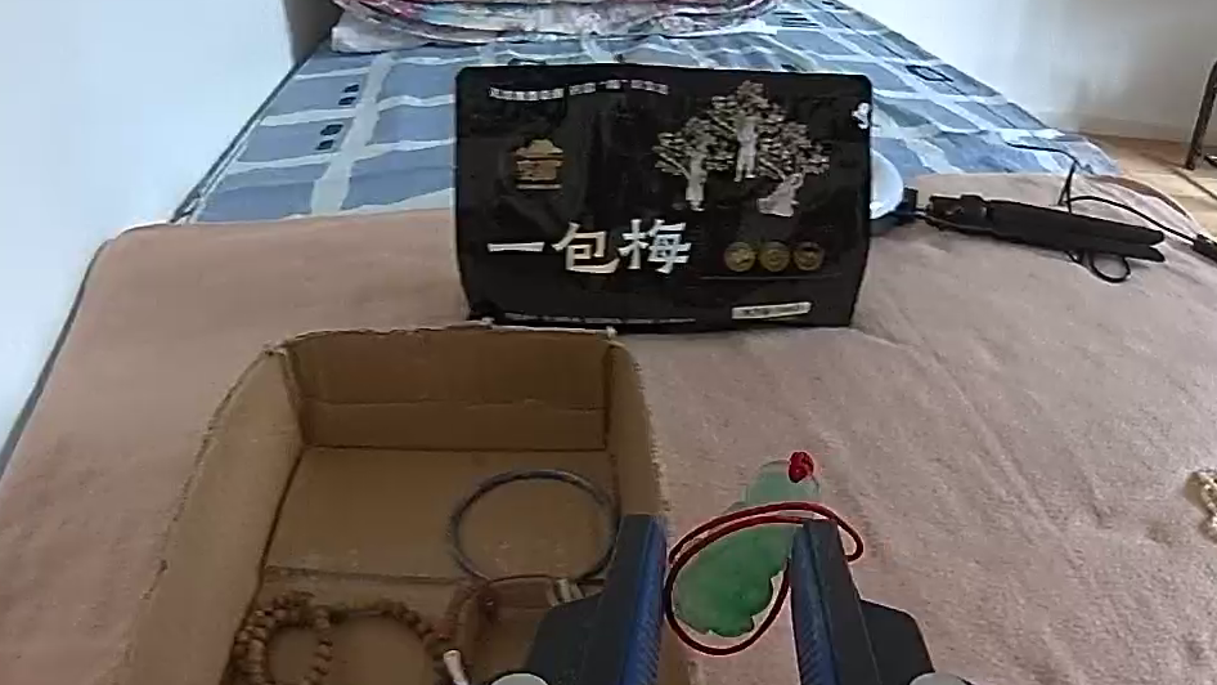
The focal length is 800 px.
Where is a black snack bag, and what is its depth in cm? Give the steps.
Location: (615, 192)
Endpoints: (456, 195), (869, 195)
Size in pixels = 869 - 456 = 413 px
Physical size ≈ 22.9 cm
Distance = focal length · physical size / size in pixels = 800 · 22.9 / 413 = 44.4 cm
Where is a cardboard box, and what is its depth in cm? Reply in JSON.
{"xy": [336, 460], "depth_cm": 33.4}
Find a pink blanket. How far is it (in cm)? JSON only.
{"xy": [1009, 419], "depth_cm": 41.3}
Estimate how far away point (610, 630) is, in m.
0.086
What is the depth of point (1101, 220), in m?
0.603
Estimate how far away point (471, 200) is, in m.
0.403
